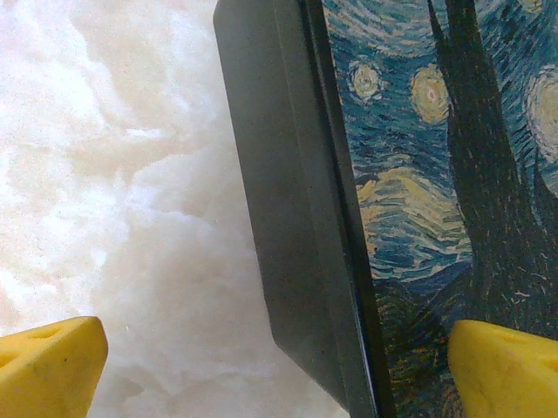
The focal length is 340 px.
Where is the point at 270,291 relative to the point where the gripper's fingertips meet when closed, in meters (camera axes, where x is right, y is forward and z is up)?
(-0.002, 0.057, -0.001)

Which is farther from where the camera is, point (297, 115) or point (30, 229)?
point (30, 229)

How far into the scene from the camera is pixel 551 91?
0.11 m

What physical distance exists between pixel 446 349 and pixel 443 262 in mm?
23

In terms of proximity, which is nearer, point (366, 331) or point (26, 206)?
point (366, 331)

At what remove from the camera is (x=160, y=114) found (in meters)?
0.15

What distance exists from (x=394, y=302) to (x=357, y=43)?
0.06 metres

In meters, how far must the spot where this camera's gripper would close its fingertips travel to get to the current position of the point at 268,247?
0.05

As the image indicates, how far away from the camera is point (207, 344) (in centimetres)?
15.5

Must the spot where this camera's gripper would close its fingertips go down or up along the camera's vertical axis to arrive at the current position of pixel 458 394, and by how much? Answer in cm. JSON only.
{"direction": "down", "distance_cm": 1.7}

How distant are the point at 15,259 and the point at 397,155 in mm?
141

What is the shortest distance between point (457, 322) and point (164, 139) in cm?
13.0

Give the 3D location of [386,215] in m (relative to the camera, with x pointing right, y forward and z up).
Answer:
(0.027, 0.082, -0.001)

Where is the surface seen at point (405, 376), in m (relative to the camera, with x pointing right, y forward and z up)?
(0.033, 0.083, -0.040)

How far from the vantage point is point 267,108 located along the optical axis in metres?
0.11

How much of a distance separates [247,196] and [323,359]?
0.265 ft

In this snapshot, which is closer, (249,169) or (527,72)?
(527,72)

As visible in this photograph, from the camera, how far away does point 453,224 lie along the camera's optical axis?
0.295 feet

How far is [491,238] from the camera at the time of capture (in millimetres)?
95

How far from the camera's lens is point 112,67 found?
144 millimetres

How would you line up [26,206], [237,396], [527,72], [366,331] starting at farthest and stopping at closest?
1. [237,396]
2. [26,206]
3. [527,72]
4. [366,331]

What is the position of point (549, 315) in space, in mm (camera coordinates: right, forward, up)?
(84, 103, -31)

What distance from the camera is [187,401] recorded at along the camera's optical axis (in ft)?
0.50

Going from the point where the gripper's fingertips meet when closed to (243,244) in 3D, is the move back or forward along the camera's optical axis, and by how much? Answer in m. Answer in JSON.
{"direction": "forward", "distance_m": 0.068}

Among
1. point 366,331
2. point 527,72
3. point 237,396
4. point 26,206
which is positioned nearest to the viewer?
point 366,331

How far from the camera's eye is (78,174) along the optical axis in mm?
139

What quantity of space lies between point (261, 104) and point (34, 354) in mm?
92
